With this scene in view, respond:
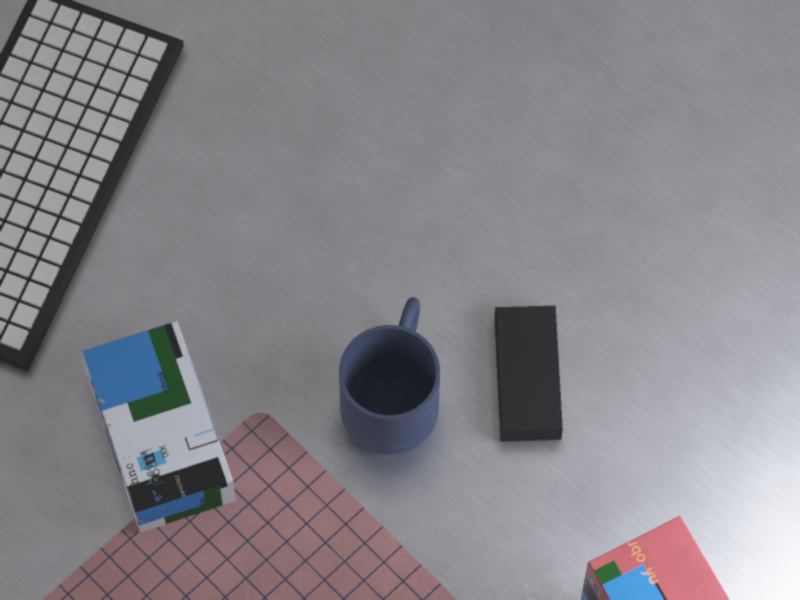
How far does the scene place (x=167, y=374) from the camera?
7.698 ft

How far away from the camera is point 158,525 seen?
234.6 centimetres

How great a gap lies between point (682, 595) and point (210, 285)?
0.502 m

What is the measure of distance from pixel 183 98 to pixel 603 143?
0.335 metres

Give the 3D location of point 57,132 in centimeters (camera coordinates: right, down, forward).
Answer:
(-26.8, -13.1, 245.9)

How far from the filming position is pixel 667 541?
213.6 centimetres

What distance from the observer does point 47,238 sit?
242.7 centimetres

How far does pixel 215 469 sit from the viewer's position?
7.602ft

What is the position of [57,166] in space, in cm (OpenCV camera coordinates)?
(-26.8, -10.4, 245.1)

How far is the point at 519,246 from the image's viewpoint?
8.008 ft

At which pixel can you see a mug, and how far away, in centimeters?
(390, 386), 239.1 centimeters

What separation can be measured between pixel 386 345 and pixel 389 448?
78mm

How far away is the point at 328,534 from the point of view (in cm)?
234.8

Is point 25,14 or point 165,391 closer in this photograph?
point 165,391

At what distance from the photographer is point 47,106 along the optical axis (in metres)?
2.467

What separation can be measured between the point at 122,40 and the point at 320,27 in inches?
6.26
